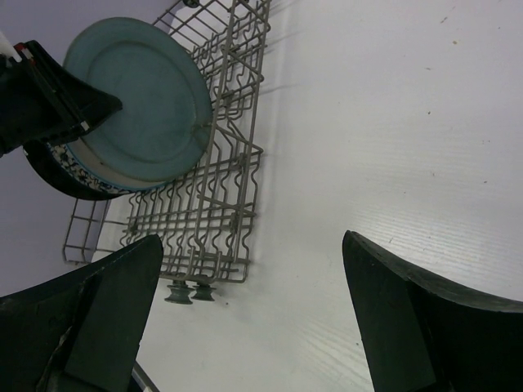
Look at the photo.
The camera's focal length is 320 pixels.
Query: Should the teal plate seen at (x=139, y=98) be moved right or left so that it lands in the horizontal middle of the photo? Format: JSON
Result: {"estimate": "right"}
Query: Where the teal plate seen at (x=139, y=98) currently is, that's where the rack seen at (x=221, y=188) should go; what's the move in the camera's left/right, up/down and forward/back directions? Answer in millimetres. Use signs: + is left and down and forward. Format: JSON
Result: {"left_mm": 109, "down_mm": -123, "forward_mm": -24}
